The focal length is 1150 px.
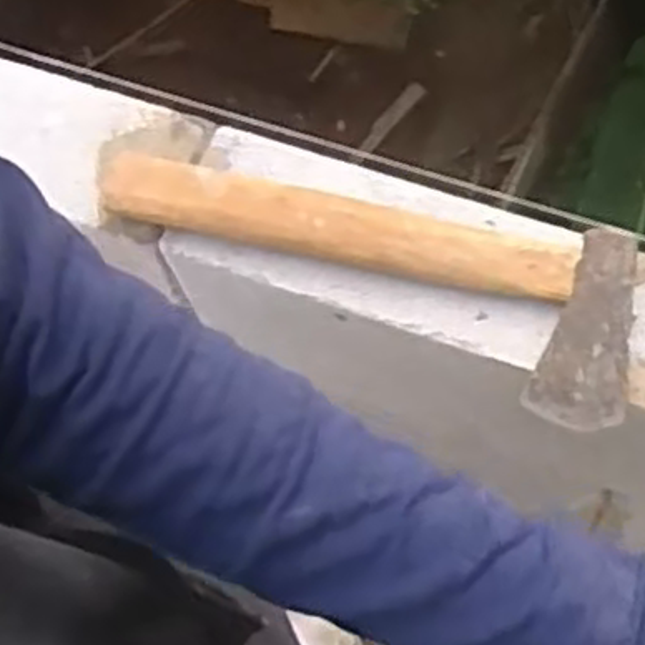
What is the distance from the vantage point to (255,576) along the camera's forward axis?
40.8cm

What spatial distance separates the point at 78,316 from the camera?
0.392 m

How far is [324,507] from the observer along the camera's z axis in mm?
383

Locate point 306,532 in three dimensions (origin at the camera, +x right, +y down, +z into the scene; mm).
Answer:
(-5, 69, 385)

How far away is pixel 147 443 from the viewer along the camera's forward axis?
0.393 metres

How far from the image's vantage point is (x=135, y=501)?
41.0 centimetres

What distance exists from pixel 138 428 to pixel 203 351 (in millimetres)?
34

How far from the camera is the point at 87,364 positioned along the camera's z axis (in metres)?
0.390

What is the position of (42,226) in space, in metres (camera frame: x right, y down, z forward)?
(-0.095, -0.033, 0.402)

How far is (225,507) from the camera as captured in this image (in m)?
0.394

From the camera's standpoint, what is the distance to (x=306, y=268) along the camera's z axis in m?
0.717

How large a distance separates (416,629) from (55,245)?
0.584ft

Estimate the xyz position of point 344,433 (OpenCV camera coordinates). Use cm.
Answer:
(0.8, 3.8, 40.4)

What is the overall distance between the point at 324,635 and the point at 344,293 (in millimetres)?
226

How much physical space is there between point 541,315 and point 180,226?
231mm

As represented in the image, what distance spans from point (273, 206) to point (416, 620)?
36.7 centimetres

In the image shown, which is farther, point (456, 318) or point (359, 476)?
point (456, 318)

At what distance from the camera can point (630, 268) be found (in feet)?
2.207

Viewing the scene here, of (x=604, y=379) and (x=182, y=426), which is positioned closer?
(x=182, y=426)

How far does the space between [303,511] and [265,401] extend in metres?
0.040
